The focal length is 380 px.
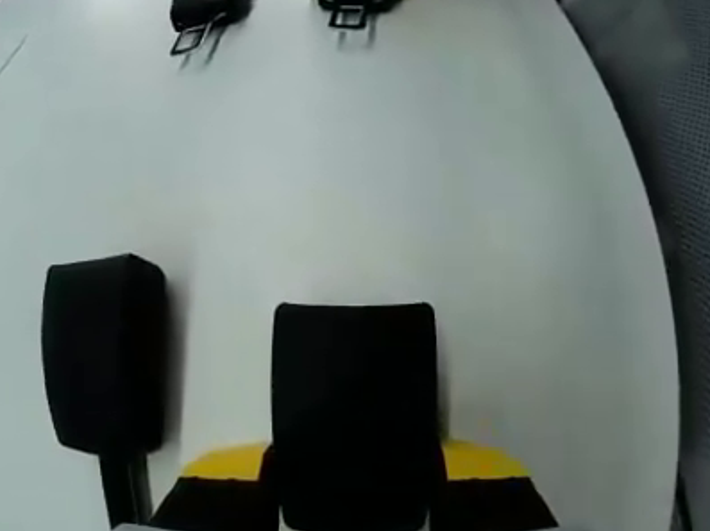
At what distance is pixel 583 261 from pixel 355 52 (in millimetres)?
160

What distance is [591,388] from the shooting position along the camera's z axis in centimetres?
12.7

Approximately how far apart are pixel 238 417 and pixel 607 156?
214 mm

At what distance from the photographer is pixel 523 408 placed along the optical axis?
127mm

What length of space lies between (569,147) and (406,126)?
85mm

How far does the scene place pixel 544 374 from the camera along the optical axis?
13.0 cm

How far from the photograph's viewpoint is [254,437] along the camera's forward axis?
4.96 inches

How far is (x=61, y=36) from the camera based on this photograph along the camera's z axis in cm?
23.2

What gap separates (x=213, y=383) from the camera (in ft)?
0.435

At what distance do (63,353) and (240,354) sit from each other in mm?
71

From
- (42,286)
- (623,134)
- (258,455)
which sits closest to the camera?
(258,455)

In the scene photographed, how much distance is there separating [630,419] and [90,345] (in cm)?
21.6

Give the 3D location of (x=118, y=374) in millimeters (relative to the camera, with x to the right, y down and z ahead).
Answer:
(-81, 38, 108)

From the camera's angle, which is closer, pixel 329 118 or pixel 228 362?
pixel 228 362

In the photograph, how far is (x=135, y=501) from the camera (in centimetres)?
11.0

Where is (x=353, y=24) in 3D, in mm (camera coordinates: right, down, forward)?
(-1, -145, 194)

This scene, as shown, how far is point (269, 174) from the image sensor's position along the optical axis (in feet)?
0.530

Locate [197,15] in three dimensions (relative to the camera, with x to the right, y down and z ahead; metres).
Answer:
(-0.101, -0.161, 0.190)

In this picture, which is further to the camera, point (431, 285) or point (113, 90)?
point (113, 90)

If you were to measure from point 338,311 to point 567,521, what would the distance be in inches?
5.07

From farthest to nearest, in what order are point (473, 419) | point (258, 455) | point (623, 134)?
point (623, 134) > point (473, 419) > point (258, 455)

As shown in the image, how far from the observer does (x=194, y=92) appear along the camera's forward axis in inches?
7.20
